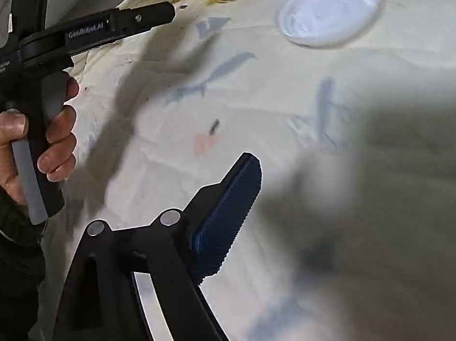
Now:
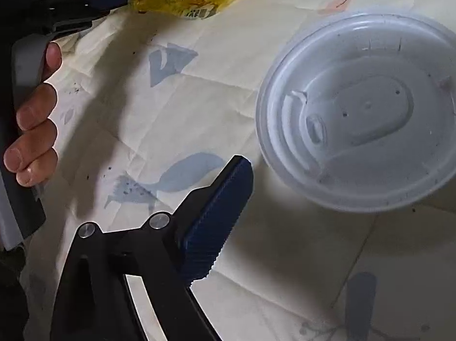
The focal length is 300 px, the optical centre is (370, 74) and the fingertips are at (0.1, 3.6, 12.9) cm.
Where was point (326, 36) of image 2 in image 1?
out of view
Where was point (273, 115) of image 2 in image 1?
[282, 22]
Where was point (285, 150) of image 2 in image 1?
[288, 32]
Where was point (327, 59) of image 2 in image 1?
[308, 0]
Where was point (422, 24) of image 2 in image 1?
out of view
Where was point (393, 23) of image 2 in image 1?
out of view
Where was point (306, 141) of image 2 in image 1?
[299, 31]
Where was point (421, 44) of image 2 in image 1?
out of view
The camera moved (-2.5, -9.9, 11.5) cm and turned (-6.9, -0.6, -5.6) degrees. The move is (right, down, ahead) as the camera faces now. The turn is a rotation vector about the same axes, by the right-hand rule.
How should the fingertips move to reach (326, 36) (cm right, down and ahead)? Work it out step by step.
In image 1: out of view, so can't triangulate
Depth by eye ~ 14.4 cm
Right of the camera = (x - centre x) * depth / focal length = (326 - 370) * 14.4 / 300 = -2.1 cm
Down from the camera = (y - centre y) * depth / focal length = (36 - 74) * 14.4 / 300 = -1.8 cm
From the fingertips = (right, down, depth) - fingertips = (-2.1, -1.8, 14.4) - (0.1, 3.6, 12.9) = (-2.2, -5.4, 1.5) cm
Is that point where the fingertips would close? no
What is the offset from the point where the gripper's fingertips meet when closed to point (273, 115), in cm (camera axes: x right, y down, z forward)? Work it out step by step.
In image 1: (282, 22)
Lens distortion: small
Corrected for the turn = (282, 22) rotated by (6.9, 0.6, 5.6) degrees = (290, -24)
Parallax in y = -24 - 115 = -139 px
Pixels from centre = -24 - 74 = -98 px
Depth = (focal length * move down - pixels from centre * move ahead) / parallax = (300 * (-9.9) - (-98) * 11.5) / (-139) = (-2970 - (-1127)) / (-139) = -1843 / (-139) = 13.3 cm
Right of the camera ~ -4.5 cm
Down from the camera ~ 1.9 cm
From the fingertips = (right, down, depth) - fingertips = (-4.5, 1.9, 13.3) - (0.1, 3.6, 12.9) = (-4.6, -1.7, 0.4) cm
Is that point where the fingertips would close? maybe
